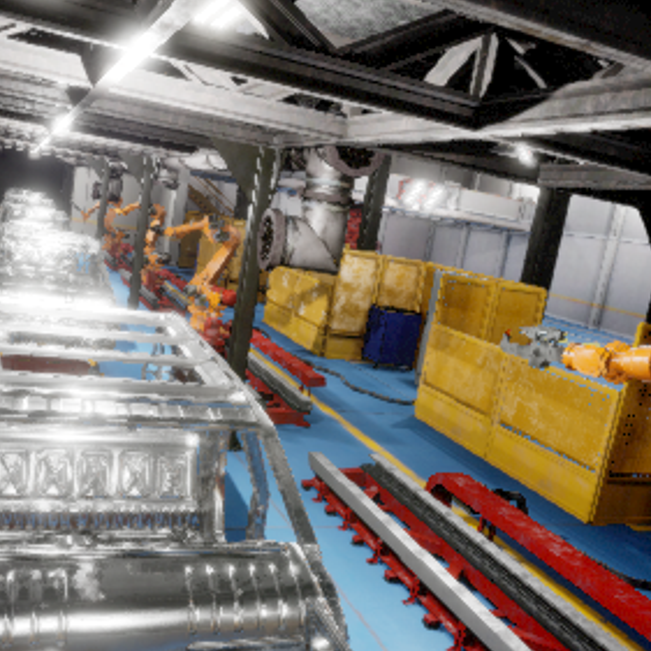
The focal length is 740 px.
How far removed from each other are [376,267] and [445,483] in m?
8.89

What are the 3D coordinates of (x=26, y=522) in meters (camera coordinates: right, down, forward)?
(-1.93, 1.29, 4.72)

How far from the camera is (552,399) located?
8769mm

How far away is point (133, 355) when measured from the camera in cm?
416

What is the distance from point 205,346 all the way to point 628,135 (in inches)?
123

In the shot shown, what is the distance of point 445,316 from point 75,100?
6.31 m

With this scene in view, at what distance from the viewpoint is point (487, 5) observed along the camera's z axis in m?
2.14

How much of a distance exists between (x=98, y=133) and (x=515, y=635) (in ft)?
30.7

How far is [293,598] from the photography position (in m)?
2.94

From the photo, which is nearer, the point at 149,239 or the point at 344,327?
the point at 344,327

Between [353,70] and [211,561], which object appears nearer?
[211,561]

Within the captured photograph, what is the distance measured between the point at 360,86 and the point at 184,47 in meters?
0.98

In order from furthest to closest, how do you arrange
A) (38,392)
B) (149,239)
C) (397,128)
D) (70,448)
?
(149,239) → (397,128) → (70,448) → (38,392)

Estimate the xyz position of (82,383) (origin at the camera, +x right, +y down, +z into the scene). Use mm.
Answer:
(-1129, 281, 3426)

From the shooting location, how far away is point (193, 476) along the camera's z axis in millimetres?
5277

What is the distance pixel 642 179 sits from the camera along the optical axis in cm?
598

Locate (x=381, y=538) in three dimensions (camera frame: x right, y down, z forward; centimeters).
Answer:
(46, 181, 613)

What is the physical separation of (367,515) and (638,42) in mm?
4748

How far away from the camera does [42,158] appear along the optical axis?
126ft

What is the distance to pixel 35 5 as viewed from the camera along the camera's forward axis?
3.53 m

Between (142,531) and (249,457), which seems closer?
(249,457)

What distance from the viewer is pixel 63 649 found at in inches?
101

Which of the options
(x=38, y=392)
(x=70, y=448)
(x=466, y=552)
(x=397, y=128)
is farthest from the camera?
(x=466, y=552)
